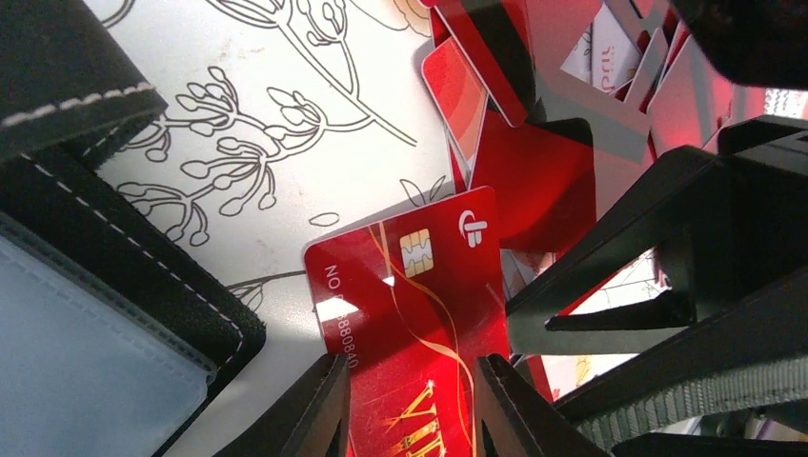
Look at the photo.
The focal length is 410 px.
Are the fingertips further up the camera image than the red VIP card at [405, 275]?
No
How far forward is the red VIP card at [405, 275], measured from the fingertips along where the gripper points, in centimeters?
1.6 centimetres
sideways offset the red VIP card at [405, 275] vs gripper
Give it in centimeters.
Left by 0.2 centimetres
